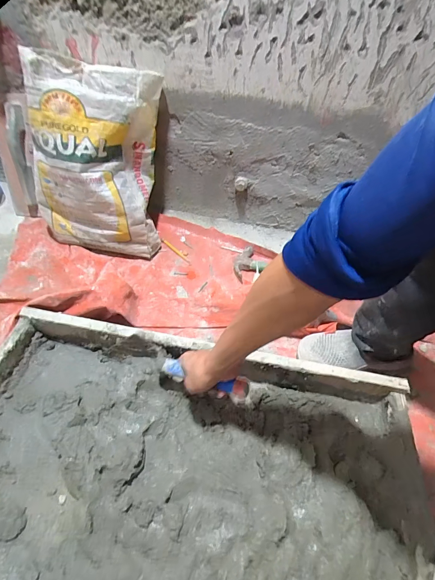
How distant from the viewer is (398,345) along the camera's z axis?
58.2cm

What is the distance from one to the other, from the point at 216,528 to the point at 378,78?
0.915 metres

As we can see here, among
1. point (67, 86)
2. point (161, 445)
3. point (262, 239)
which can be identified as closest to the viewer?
point (161, 445)

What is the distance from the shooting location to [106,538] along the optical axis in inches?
17.80

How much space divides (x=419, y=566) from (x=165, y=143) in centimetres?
99.4

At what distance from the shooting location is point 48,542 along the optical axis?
0.454 meters

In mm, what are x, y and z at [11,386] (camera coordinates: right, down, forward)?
(-394, 184, 598)

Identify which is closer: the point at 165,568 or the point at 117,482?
the point at 165,568

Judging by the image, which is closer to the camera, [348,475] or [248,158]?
[348,475]

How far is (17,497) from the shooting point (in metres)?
0.493

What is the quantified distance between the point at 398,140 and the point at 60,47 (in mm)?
871

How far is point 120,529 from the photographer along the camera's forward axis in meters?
0.462

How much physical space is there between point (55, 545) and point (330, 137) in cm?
97.6

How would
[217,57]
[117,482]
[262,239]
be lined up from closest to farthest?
[117,482]
[217,57]
[262,239]

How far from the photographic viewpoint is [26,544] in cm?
45.1

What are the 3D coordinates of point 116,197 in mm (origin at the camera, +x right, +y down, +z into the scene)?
(-246, -225, 763)

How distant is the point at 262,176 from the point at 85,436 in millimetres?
770

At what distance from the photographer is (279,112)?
763 mm

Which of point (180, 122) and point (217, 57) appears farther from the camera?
point (180, 122)

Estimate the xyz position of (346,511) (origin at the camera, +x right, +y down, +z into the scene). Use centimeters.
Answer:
(19.9, 34.1, 48.3)

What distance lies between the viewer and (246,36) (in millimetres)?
673

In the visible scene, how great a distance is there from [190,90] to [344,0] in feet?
1.177

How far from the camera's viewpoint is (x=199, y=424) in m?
0.576
